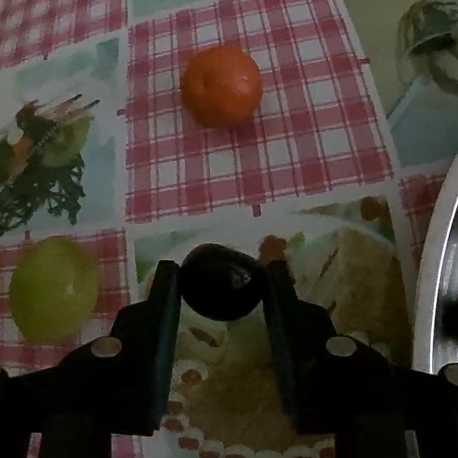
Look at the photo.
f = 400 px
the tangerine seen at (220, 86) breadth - 3.5 centimetres
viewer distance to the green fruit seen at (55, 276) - 14.7 centimetres
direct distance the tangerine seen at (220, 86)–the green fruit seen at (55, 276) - 10.4 centimetres
